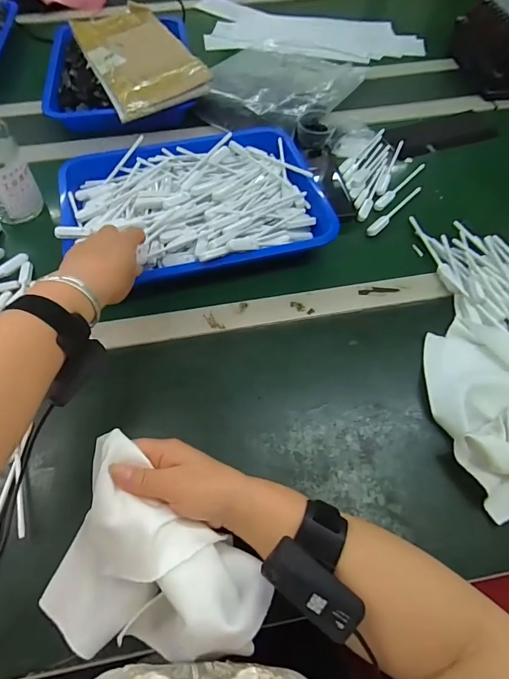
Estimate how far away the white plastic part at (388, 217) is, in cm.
58.3
